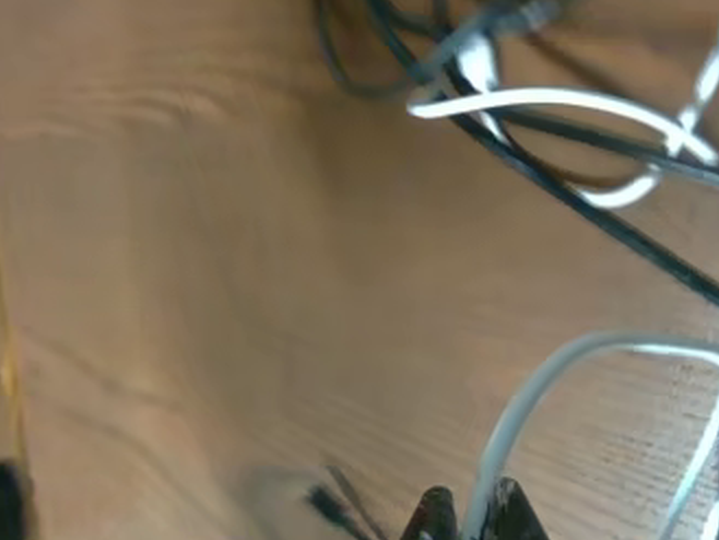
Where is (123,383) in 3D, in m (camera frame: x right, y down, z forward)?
(-0.176, 0.087, 0.561)

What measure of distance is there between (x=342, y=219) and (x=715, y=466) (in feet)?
0.596

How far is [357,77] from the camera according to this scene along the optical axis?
11.49 inches

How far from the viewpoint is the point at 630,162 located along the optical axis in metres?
0.199

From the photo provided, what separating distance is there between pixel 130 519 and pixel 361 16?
0.473 metres

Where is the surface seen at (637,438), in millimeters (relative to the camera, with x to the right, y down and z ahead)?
(86, 52, 209)

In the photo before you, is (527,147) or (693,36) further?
(527,147)

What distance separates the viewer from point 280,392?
1.232 ft

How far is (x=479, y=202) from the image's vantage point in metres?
0.248

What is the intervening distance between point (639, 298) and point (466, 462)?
0.344 ft

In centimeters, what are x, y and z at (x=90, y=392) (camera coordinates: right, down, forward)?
(-22.3, 10.4, 62.6)

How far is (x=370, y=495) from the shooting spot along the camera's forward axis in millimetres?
326

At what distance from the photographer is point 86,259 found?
58.5 cm

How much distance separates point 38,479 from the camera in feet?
2.685

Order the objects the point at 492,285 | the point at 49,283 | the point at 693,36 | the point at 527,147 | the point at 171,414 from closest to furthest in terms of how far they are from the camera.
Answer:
the point at 693,36, the point at 527,147, the point at 492,285, the point at 171,414, the point at 49,283

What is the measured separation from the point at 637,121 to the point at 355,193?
0.442 feet

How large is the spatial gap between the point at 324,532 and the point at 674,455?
0.697 ft

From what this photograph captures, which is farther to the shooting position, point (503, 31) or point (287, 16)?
point (287, 16)

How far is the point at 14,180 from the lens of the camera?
2.326 feet

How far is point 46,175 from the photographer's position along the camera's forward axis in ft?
2.054

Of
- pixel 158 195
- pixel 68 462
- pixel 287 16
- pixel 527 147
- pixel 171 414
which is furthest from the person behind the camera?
pixel 68 462

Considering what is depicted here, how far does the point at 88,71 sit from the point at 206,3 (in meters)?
0.178
